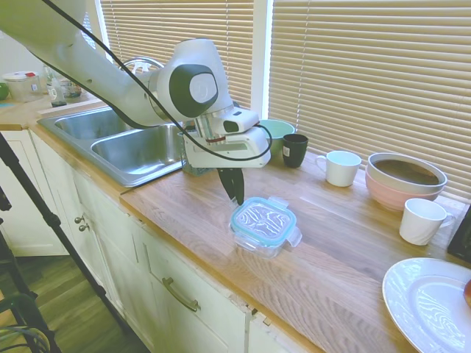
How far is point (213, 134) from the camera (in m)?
0.56
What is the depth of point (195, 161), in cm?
65.4
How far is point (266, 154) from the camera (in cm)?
56.3
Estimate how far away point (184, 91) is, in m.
0.44
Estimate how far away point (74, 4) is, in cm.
30.2
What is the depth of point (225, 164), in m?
0.61
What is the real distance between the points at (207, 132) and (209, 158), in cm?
8.1
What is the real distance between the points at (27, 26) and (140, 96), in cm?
19.2
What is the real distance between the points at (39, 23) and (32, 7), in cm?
1.6
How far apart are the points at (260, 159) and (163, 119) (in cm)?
19.2
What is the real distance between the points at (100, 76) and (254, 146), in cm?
28.1
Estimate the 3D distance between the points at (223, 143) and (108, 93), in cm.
22.8
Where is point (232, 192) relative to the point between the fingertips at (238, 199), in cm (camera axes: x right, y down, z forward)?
-1.4, -1.8, -1.4
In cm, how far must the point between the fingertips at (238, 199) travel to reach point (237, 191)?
3.3
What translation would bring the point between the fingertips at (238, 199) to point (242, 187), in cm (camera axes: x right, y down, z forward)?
0.8, -2.8, -1.6
